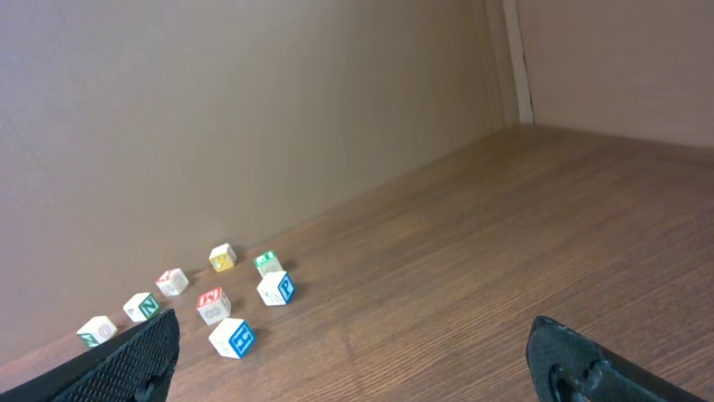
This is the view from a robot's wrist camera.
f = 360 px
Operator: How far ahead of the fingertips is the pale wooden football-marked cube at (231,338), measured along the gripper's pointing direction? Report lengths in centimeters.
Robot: Something like 21.5 centimeters.
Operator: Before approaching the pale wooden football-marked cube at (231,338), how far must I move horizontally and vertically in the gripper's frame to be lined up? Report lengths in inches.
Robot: Shift 5.2 inches to the left and 8.8 inches down.
